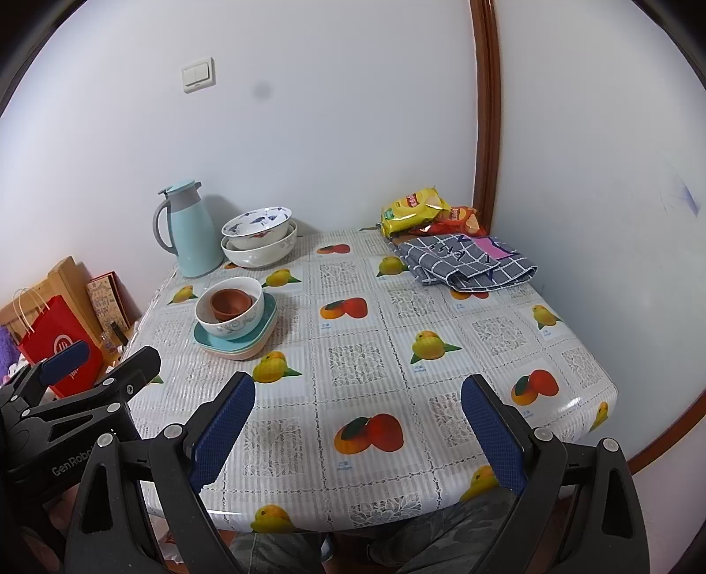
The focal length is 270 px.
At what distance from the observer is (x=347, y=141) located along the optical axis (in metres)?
0.638

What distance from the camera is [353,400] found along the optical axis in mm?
341

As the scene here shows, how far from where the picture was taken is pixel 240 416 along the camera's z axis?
97mm

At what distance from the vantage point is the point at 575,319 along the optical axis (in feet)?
1.674

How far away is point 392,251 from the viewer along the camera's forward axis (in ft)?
2.157

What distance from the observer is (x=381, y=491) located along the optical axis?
0.243 m

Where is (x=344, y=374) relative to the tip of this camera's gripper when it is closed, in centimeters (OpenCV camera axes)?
(-2.1, 6.7, 24.6)

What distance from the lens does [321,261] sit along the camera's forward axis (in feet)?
2.064

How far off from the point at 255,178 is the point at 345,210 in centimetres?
27.4

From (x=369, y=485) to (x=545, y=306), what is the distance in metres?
0.461

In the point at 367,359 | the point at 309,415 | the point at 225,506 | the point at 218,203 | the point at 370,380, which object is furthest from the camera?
the point at 218,203

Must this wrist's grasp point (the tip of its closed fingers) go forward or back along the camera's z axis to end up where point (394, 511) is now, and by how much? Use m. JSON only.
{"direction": "forward", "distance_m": 0.100}

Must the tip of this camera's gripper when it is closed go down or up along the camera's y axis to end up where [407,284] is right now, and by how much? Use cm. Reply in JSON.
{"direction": "up", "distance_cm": 7.0}

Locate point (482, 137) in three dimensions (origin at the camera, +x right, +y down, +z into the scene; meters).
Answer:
(0.377, -0.502, 0.660)

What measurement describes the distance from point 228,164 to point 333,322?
1.709ft

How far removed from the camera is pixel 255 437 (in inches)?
11.67

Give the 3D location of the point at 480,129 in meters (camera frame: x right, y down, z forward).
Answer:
(0.373, -0.527, 0.653)

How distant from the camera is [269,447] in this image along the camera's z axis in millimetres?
287

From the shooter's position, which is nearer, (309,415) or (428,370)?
(309,415)

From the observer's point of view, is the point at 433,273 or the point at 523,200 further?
the point at 523,200

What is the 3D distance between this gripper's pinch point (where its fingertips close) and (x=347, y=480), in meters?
0.206

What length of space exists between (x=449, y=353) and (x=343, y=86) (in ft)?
2.214

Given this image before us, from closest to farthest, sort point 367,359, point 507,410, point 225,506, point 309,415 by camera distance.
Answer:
point 507,410
point 225,506
point 309,415
point 367,359

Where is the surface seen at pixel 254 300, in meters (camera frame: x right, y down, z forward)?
(-0.175, -0.001, 0.433)

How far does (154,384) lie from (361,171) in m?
0.706

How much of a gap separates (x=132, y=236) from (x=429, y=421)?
0.928m

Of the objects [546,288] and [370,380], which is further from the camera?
[546,288]
